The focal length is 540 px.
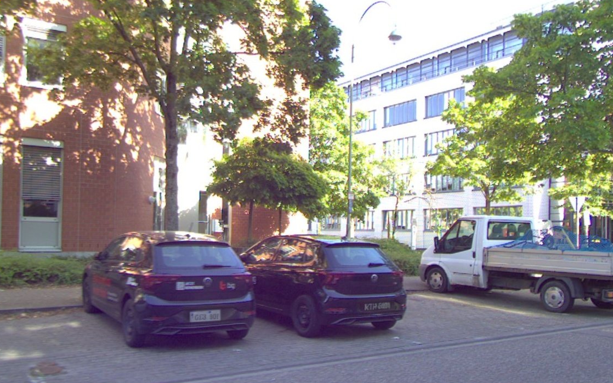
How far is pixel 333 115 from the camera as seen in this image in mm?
32901

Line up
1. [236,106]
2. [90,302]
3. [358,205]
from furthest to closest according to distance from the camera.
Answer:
[358,205]
[236,106]
[90,302]

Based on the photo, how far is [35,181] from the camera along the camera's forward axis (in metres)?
16.0

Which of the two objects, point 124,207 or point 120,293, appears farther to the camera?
point 124,207

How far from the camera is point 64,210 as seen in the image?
16.3 metres

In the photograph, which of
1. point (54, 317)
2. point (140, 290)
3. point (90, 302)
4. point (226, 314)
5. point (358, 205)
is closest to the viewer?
point (140, 290)

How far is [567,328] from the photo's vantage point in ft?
30.1

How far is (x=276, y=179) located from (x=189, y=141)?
5.47 m

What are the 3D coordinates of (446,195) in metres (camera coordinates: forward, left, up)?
(51.35, -12.64, -0.48)

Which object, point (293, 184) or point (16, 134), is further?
point (293, 184)

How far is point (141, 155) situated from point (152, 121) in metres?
1.70

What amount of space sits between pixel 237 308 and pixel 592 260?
7.31 m

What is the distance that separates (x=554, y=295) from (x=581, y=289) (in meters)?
0.57

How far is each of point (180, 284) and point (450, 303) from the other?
681cm

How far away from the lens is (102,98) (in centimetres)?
1719

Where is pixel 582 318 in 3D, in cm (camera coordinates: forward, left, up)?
(1004, -486, -219)

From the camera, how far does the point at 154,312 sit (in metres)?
6.33

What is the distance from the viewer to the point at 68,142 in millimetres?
16452

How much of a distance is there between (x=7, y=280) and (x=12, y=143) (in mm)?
6218

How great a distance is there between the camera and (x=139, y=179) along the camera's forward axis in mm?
18310

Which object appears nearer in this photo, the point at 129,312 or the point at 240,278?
the point at 129,312

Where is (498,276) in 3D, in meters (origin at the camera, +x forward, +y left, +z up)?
(13.00, -4.42, -1.92)

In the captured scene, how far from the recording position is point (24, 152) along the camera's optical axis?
15.8 metres
